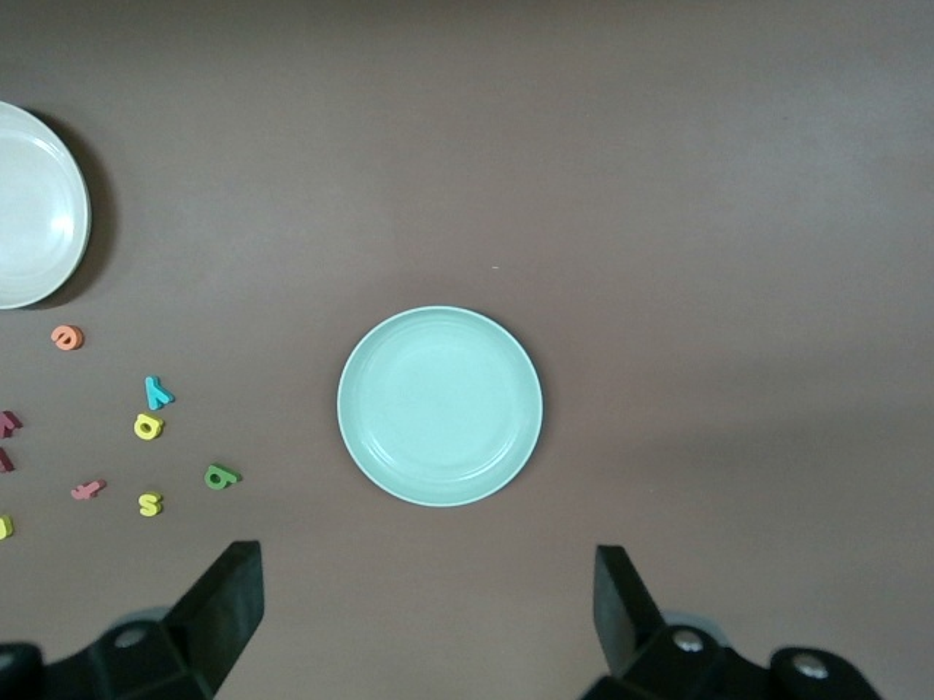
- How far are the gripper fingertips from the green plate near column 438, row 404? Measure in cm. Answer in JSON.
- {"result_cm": 40.4}
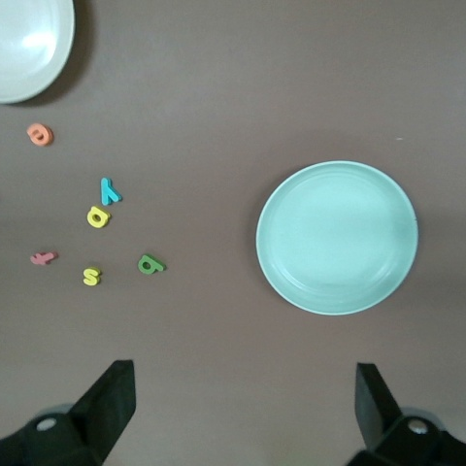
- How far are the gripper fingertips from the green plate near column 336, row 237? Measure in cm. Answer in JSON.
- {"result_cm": 33.9}
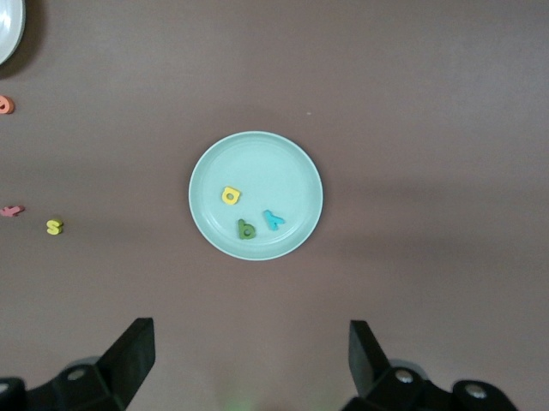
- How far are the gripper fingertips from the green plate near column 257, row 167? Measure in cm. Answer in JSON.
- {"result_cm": 35.6}
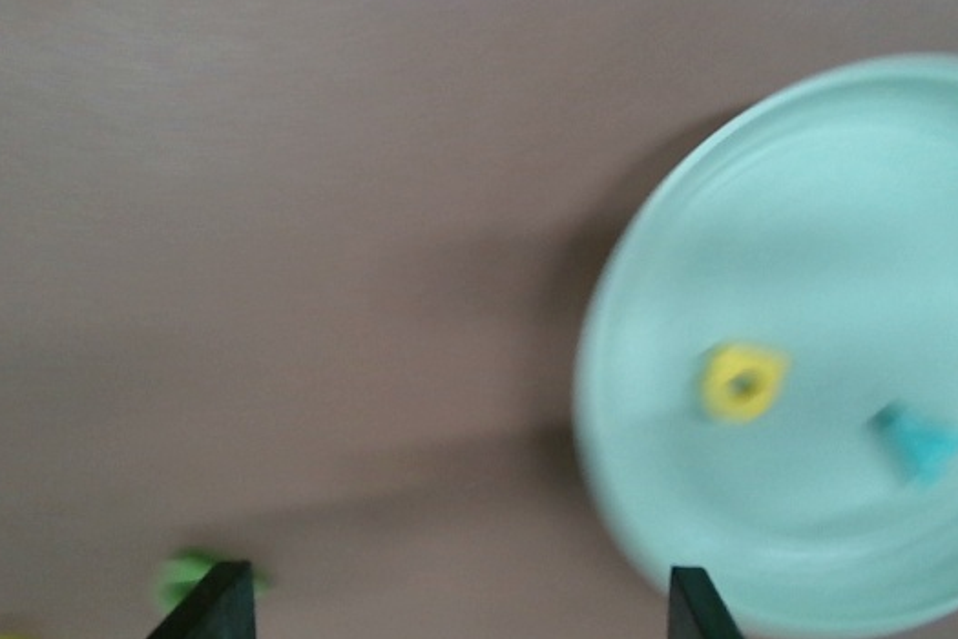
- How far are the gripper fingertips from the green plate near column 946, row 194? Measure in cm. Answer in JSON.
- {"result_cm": 20.5}
